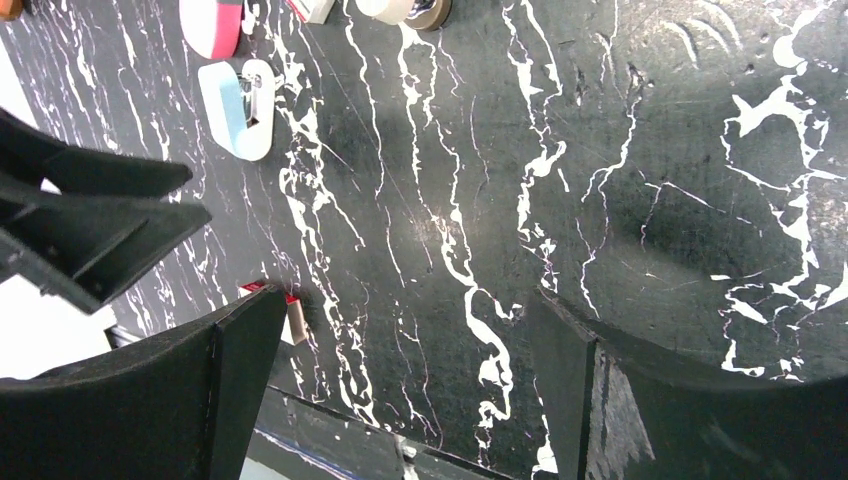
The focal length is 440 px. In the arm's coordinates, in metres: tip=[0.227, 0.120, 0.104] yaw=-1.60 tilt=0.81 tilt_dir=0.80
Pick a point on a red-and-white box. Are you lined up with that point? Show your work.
Red-and-white box: at (295, 327)
Spot straight below the gripper: (520, 226)
Offset right in the image ≈ -0.188 m
Offset up in the image ≈ -0.124 m
Image right, in the arm's axes = (cos(yaw), sin(yaw)) = (cos(-1.60), sin(-1.60)) = (-0.029, -1.000)
Image up, in the arm's axes = (-sin(yaw), cos(yaw)) = (1.000, -0.029)
Move = offset right * image right + offset up * image up = -0.188 * (-0.029, -1.000) + (-0.124) * (1.000, -0.029) = (-0.119, 0.192) m
Goal = tip + move = (0.227, 0.120) + (-0.119, 0.192) = (0.108, 0.312) m
Length of the move = sqrt((-0.119)^2 + 0.192^2) = 0.226 m
Lined up (within 0.02 m)? 0.226 >= 0.02, so no
